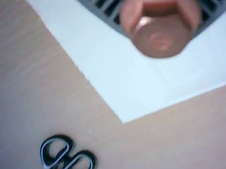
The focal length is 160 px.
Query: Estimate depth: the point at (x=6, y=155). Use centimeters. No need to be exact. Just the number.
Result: 26
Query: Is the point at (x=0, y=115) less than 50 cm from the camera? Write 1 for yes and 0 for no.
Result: 1
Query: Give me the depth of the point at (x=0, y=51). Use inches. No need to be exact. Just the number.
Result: 10
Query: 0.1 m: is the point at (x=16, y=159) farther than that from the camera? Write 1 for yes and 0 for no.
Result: 1
